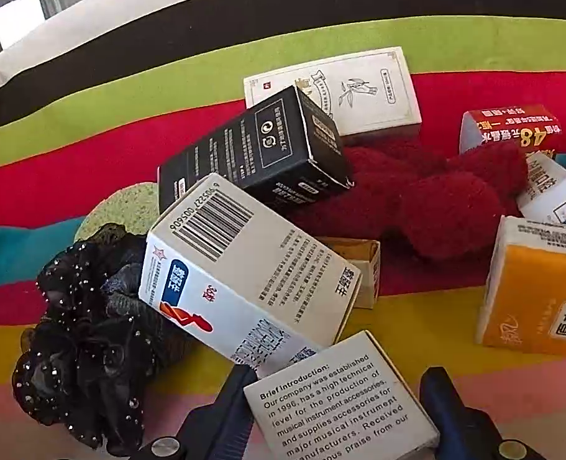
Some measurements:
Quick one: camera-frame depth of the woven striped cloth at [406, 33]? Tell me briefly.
Looks like 22.3 centimeters.
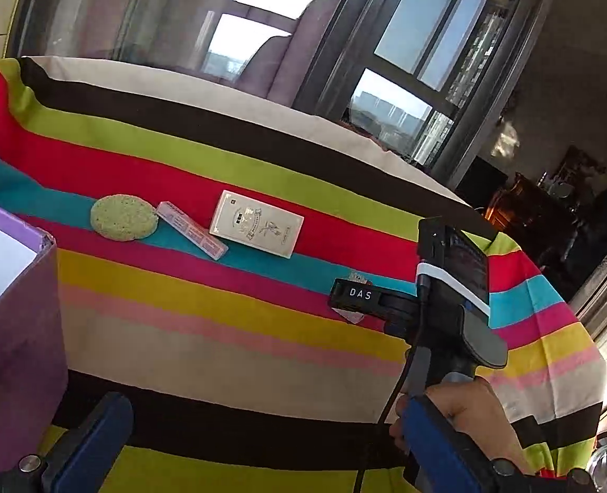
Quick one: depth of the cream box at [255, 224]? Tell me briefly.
Looks like 35.3 centimeters.
